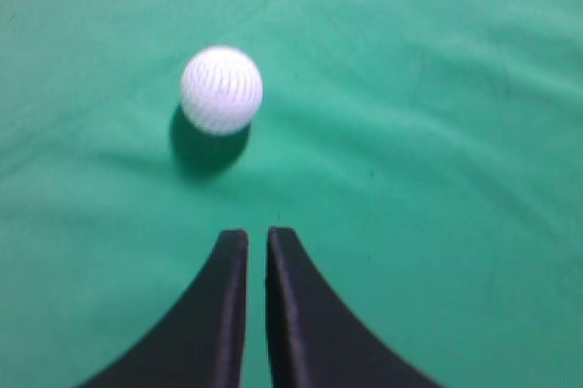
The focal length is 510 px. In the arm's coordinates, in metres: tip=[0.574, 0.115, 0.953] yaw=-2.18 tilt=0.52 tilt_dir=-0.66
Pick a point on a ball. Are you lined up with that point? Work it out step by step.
Ball: at (221, 83)
Going straight down, the gripper lands at: (249, 238)
Error right in the picture ~ -0.015 m
Error up in the picture ~ 0.070 m
Picture right, in the arm's axes = (cos(yaw), sin(yaw)) = (cos(-2.18), sin(-2.18)) = (-0.572, -0.820)
Picture up, in the arm's axes = (-sin(yaw), cos(yaw)) = (0.820, -0.572)
Move = error right * picture right + error up * picture up = -0.015 * (-0.572, -0.820) + 0.070 * (0.820, -0.572) = (0.066, -0.028) m
Goal = tip + move = (0.574, 0.115) + (0.066, -0.028) = (0.640, 0.087) m
Distance to move = sqrt(0.066**2 + (-0.028)**2) = 0.072 m
Lined up (within 0.02 m)? 0.072 >= 0.02, so no
